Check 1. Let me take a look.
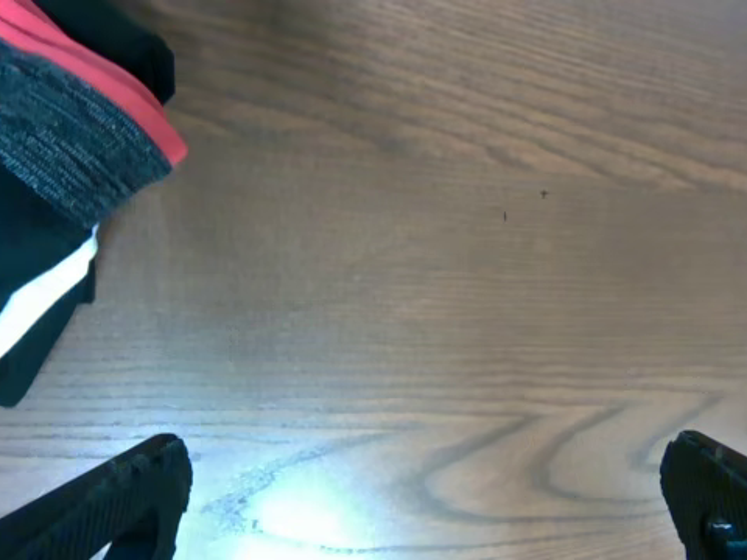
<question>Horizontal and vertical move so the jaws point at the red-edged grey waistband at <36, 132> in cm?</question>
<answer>11.7 centimeters left, then 4.6 centimeters up</answer>
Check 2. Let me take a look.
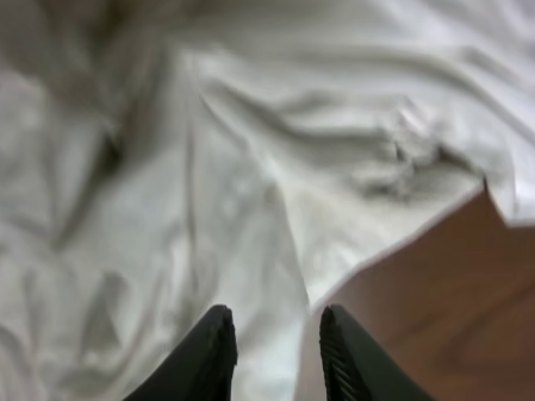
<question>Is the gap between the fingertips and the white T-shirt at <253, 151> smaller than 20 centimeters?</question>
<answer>yes</answer>
